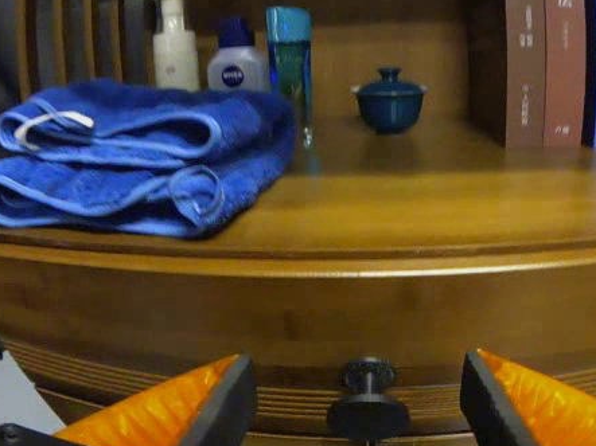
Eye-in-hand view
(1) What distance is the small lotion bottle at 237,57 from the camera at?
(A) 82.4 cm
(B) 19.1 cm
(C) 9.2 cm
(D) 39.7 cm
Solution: D
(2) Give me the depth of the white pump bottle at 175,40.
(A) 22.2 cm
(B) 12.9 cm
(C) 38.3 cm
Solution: C
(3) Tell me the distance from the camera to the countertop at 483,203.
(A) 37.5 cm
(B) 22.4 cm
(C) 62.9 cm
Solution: B
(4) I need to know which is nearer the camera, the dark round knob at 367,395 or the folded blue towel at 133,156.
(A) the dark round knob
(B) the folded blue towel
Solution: A
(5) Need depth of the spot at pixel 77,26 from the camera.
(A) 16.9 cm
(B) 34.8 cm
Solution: B
